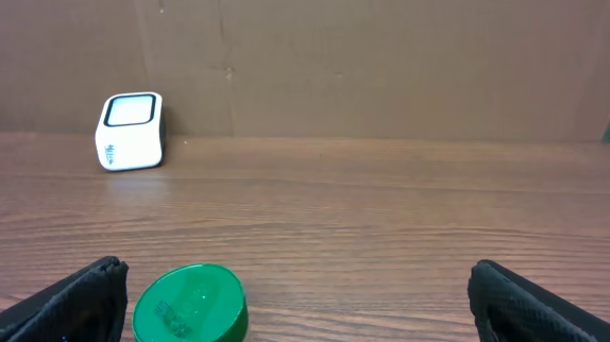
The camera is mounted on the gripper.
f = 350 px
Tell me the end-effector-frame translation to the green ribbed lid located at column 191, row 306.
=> 6.9 cm left / 10.1 cm down / 7.6 cm forward
